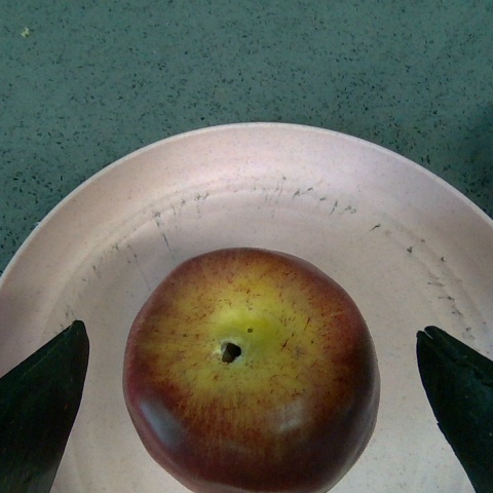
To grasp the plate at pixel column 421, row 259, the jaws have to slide right.
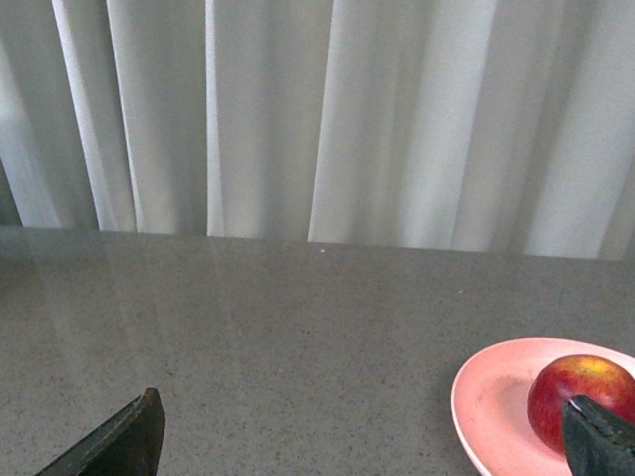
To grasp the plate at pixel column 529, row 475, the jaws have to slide right.
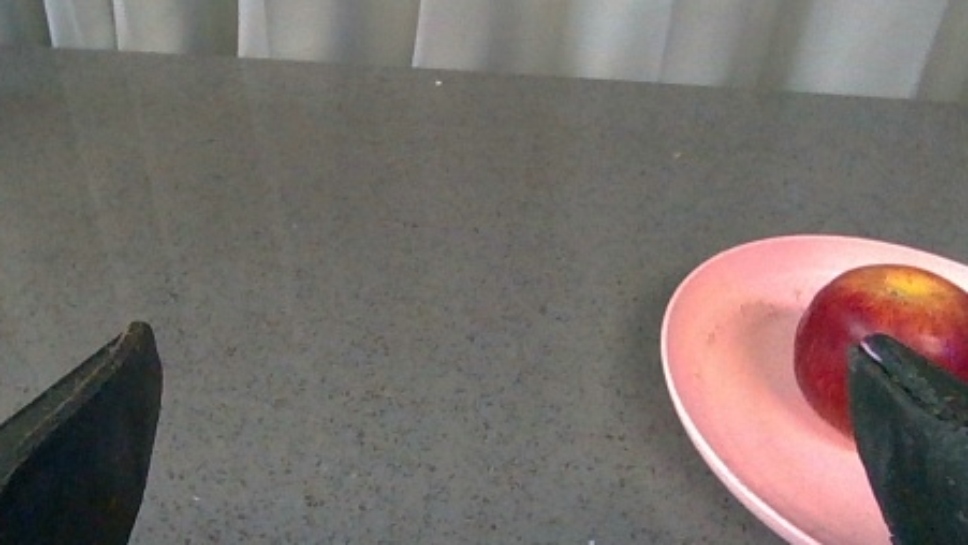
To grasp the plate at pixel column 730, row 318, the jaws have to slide right.
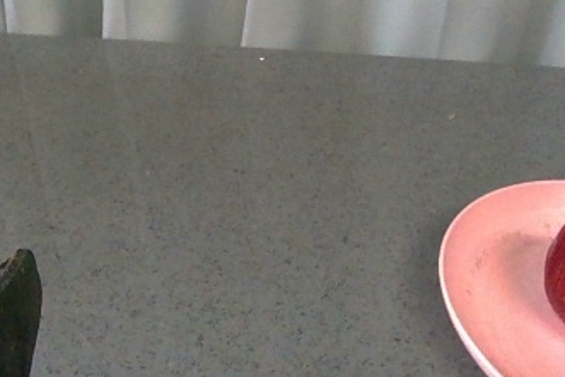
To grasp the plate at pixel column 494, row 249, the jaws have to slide right.
